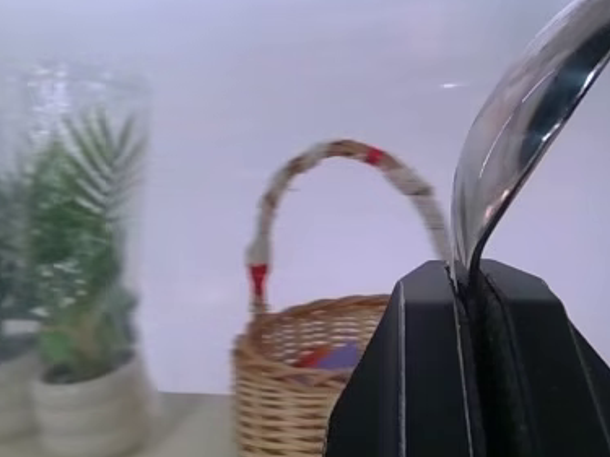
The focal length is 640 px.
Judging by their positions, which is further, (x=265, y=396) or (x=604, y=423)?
(x=265, y=396)

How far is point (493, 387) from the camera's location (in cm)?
6.7

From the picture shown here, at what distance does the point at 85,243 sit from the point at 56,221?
0.030 meters

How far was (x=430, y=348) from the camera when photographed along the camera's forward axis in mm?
68

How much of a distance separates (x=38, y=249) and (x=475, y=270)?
1.826ft

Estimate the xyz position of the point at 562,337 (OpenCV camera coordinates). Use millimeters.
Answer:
(28, 12, 67)

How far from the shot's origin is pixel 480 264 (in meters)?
0.081

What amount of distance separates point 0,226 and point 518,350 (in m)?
0.606

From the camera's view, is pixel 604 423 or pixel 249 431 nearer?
pixel 604 423

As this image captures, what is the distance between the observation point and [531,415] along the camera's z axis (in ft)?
0.196

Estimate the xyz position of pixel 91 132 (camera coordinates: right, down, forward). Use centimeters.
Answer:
(-17.4, -7.9, 54.9)

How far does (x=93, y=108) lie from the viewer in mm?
552

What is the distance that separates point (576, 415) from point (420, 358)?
16 mm

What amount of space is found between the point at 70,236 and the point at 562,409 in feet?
1.807

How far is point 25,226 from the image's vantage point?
0.578 metres

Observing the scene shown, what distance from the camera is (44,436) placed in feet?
1.961

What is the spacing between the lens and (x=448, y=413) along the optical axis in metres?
0.060

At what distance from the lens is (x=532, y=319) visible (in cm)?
7.0

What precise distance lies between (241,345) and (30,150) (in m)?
0.244

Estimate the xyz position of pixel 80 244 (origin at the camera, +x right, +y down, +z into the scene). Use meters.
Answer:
(-0.189, 0.014, 0.565)
